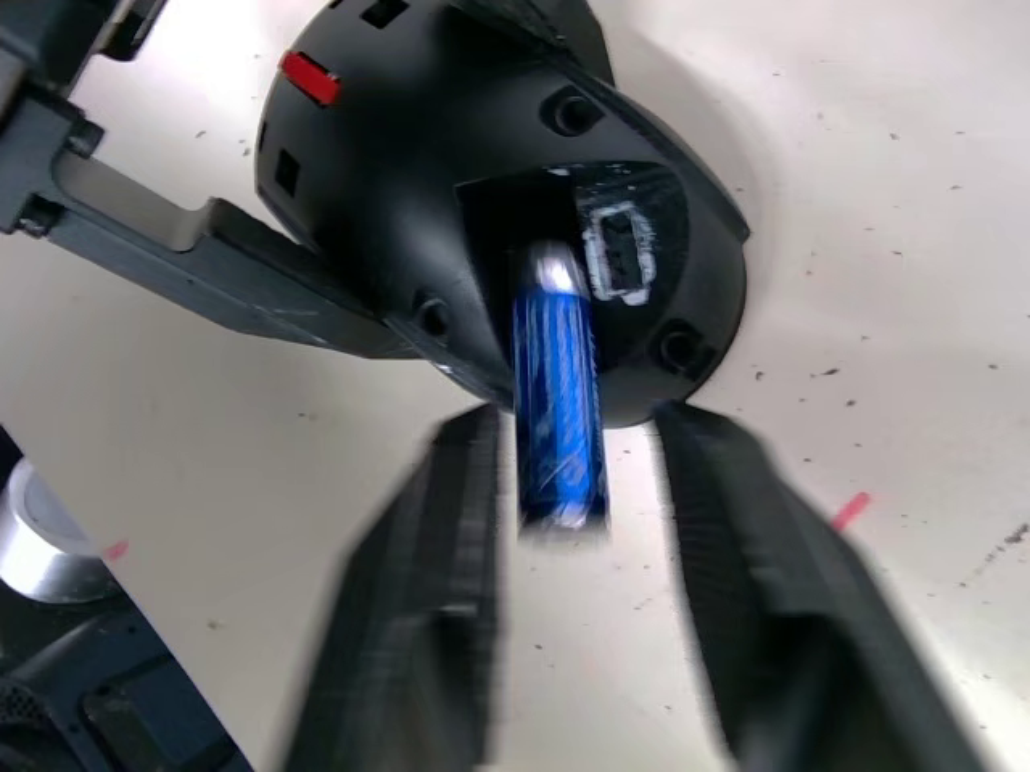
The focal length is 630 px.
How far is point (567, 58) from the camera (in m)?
0.105
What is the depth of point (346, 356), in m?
0.146
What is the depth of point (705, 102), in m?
0.122
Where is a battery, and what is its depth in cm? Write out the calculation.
Pixel: (557, 402)
Edges: (514, 389), (596, 384)
Span in the image = √((596 - 514)² + (389 - 384)²) = 82 px
Real span ≈ 1.3 cm
Depth = focal length · real span / span in the image = 630 · 1.3 / 82 = 10.0 cm
